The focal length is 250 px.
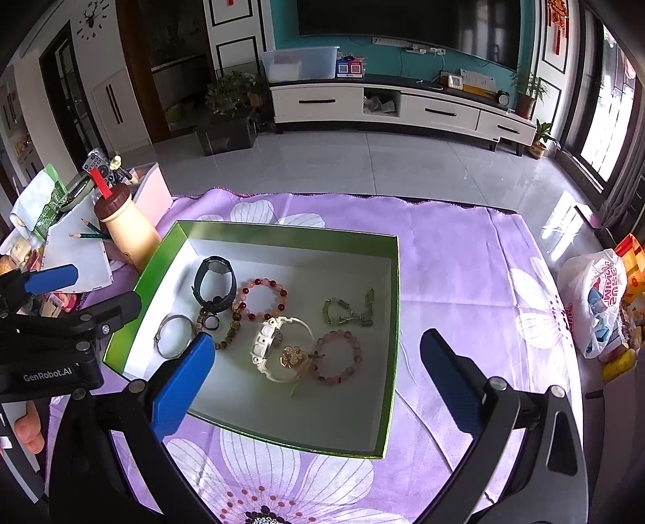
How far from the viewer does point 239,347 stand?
0.253 m

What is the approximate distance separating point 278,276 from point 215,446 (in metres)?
0.216

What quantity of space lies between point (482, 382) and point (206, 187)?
1.466 metres

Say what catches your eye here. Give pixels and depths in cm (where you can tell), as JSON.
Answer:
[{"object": "long white cabinet", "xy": [399, 107], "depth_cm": 134.4}, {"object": "pale tiled floor", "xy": [363, 165], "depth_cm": 128.8}, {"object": "large television", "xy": [407, 19]}, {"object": "purple flowered cloth", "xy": [456, 258], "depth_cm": 31.3}, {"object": "wall clock", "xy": [92, 19]}]

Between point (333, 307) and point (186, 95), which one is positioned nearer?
point (333, 307)

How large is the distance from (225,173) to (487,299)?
4.751ft

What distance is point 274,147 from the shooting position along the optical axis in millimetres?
1487

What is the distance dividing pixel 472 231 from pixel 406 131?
1.488 meters

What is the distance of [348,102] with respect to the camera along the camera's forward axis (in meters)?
1.357

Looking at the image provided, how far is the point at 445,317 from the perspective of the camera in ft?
0.854

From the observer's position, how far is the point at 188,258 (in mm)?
319

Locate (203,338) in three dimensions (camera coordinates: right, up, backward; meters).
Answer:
(-0.051, -0.034, -0.097)

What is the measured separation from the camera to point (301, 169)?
1.290m

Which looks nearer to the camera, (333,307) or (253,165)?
(333,307)

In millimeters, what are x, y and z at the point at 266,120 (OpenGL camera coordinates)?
(-383, 1030, -1574)

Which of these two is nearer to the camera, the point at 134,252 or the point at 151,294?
the point at 151,294

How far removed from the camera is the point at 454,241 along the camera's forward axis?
33.2 cm

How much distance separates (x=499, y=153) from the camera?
1.445 m
